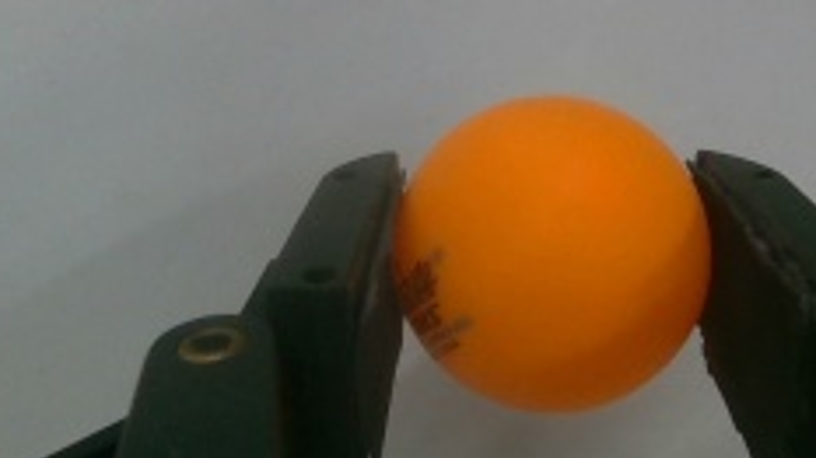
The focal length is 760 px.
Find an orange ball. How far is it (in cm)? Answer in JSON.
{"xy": [551, 235], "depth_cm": 7.0}
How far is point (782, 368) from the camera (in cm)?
7.0
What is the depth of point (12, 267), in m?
0.140
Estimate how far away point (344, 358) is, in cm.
7.0
